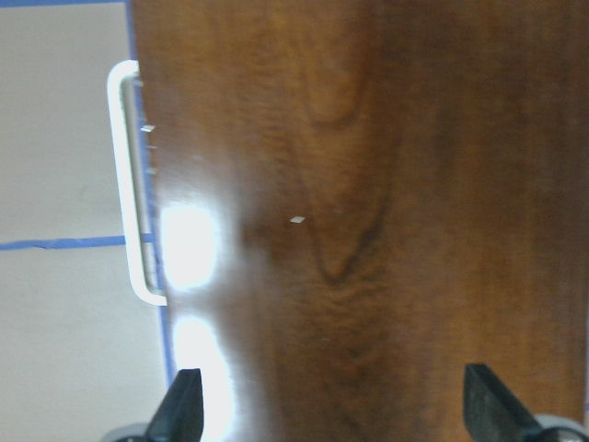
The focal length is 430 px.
1. quick q: the spot at pixel (155,355) farther from cam than the spot at pixel (357,48)? Answer yes or no.
yes
2. Identify the one closer to the camera: the handle at pixel (129,185) or the spot at pixel (555,78).
the spot at pixel (555,78)
3. How far does the camera sit from the spot at pixel (162,354)? Round it.
about 0.49m
4. What's the range from the camera to the spot at pixel (372,226)? Round it.
about 0.25m
5. Tell me how far into the scene the spot at pixel (267,64) sits, measured from the camera. Round it.
about 0.23m
6. the camera and the spot at pixel (201,355) more than 0.16m apart? Answer yes or no.
yes
